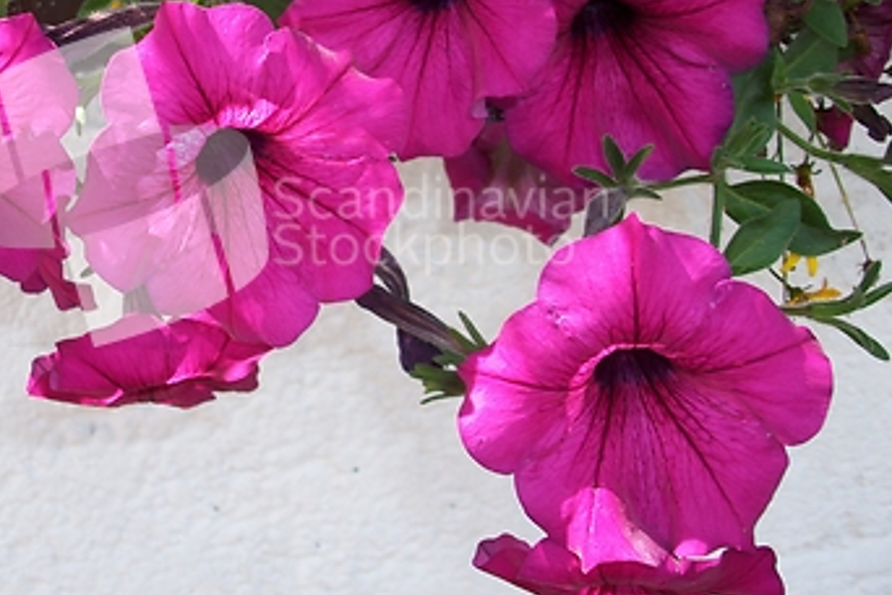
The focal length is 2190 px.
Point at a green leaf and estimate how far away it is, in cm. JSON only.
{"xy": [809, 215], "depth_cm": 48.6}
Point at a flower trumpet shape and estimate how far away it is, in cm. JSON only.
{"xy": [645, 397], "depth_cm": 45.4}
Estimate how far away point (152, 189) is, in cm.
42.9
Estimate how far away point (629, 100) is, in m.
0.472
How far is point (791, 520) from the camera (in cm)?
63.3
